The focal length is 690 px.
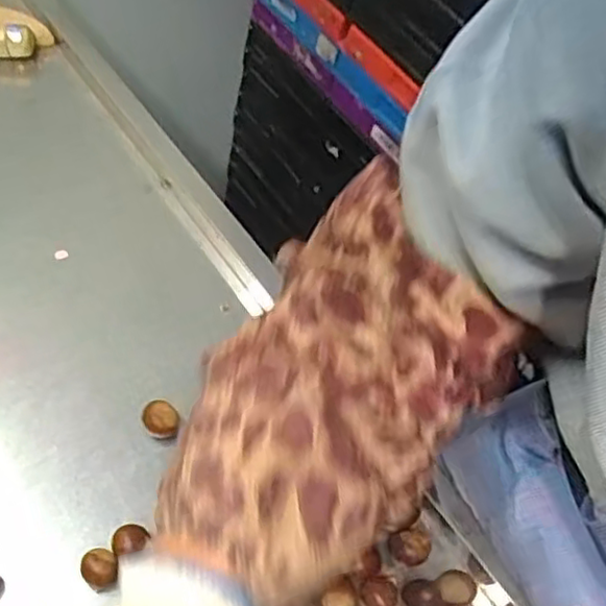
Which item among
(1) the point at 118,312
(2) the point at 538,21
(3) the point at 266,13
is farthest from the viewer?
(3) the point at 266,13

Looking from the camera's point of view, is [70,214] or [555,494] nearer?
[555,494]

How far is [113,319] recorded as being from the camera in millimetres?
487

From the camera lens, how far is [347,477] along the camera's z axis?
0.29 meters

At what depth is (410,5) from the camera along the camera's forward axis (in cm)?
94.6

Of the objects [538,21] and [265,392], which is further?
[265,392]

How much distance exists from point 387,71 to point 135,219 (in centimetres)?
53.5

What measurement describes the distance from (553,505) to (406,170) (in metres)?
0.19

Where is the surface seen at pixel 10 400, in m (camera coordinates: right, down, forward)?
(-0.198, 0.064, 0.433)

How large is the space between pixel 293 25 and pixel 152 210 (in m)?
0.61

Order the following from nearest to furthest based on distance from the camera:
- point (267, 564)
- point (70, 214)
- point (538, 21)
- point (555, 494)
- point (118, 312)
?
point (538, 21)
point (267, 564)
point (555, 494)
point (118, 312)
point (70, 214)

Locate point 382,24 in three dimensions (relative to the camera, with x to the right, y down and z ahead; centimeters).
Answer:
(8.4, -33.8, 97.1)

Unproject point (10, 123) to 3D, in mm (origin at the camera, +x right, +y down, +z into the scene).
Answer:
(-262, -159, 606)

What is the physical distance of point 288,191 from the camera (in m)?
1.27

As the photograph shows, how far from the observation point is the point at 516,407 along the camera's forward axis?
413 millimetres

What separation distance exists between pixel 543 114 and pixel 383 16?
789 mm

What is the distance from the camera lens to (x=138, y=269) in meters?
0.52

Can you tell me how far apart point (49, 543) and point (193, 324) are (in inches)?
7.40

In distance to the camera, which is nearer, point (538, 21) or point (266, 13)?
point (538, 21)

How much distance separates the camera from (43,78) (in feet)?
2.08

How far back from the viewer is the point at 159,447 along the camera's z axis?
17.25 inches

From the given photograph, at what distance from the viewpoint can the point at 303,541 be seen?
10.95 inches

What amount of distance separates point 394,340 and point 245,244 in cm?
23.2
